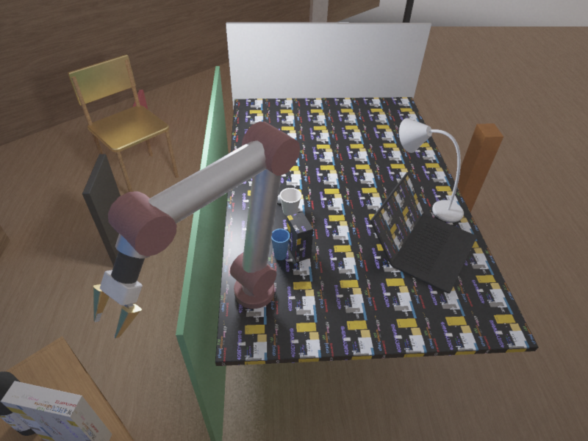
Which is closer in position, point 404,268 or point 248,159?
point 248,159

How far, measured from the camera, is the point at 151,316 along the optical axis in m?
2.484

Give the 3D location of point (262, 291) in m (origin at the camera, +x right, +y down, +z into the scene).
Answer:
(-0.104, 0.237, 1.431)

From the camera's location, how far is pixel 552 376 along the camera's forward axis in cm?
228.0

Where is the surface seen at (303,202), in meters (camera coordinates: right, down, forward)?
(0.043, -0.078, 1.858)

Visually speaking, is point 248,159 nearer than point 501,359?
Yes

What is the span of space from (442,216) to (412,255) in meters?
0.268

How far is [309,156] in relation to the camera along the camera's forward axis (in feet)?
6.863

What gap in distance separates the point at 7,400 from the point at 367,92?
2183 mm

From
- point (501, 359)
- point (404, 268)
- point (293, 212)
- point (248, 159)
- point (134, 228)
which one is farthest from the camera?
point (501, 359)

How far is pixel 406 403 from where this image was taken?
2163 millimetres

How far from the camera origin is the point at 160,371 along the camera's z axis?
7.383ft

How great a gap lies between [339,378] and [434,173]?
1154mm

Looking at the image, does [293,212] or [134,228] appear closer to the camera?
[134,228]

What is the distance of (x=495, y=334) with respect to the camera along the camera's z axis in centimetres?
142.1

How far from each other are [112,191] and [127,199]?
180.0 cm

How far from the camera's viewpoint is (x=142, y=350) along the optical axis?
2.333 m

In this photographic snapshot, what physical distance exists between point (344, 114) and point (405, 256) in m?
1.047

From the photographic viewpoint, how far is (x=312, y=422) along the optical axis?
2084 millimetres

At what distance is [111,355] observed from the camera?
7.572 feet

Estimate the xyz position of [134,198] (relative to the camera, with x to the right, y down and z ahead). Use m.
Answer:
(-0.365, -0.051, 0.982)

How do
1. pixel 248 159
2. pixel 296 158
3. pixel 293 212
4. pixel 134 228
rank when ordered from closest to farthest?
pixel 134 228 → pixel 248 159 → pixel 296 158 → pixel 293 212

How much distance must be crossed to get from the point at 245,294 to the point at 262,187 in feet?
1.480
